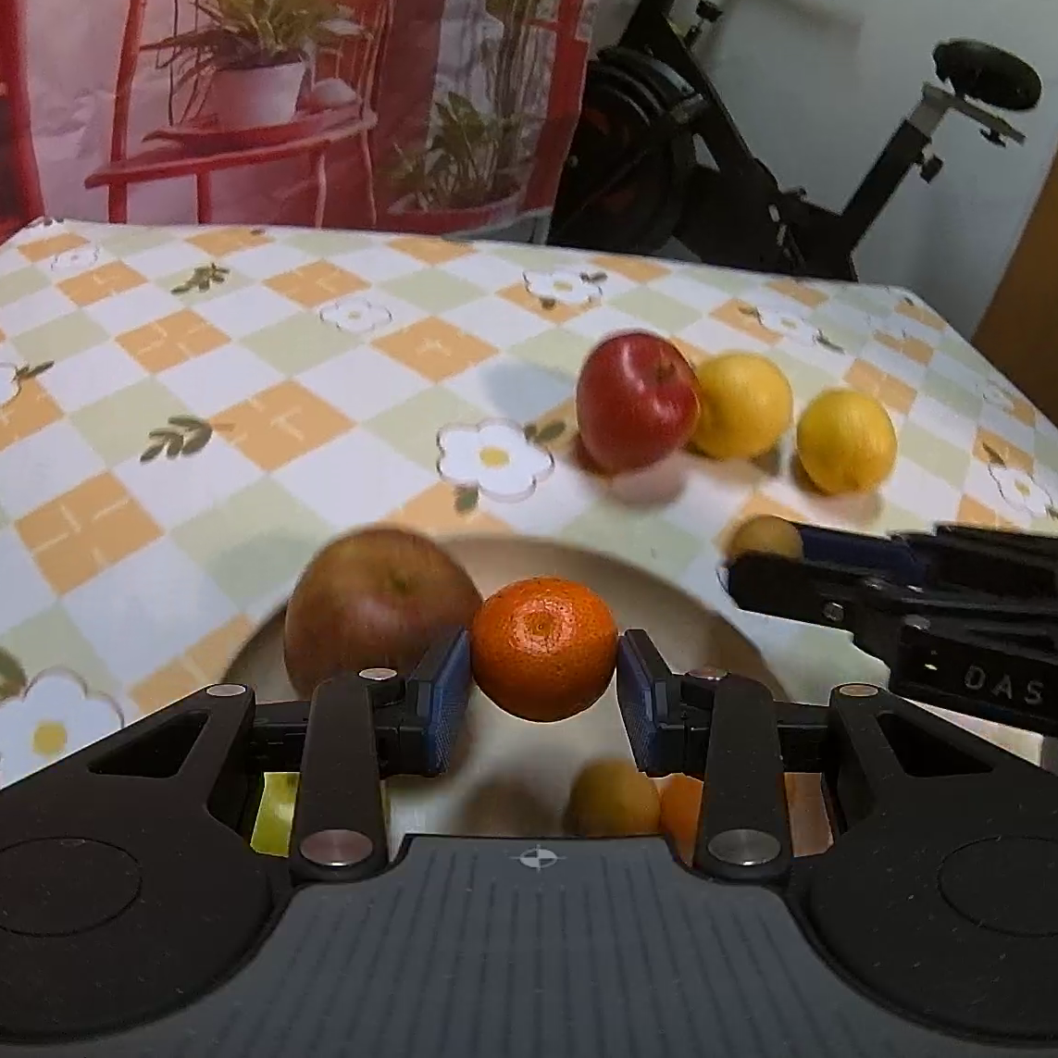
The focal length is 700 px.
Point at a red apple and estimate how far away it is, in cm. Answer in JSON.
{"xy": [638, 387], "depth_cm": 30.0}
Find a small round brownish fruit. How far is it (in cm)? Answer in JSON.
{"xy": [380, 591], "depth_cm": 18.3}
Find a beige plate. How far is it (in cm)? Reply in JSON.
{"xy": [509, 776], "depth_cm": 20.4}
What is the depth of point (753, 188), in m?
1.173
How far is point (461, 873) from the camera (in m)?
0.055
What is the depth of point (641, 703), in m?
0.120
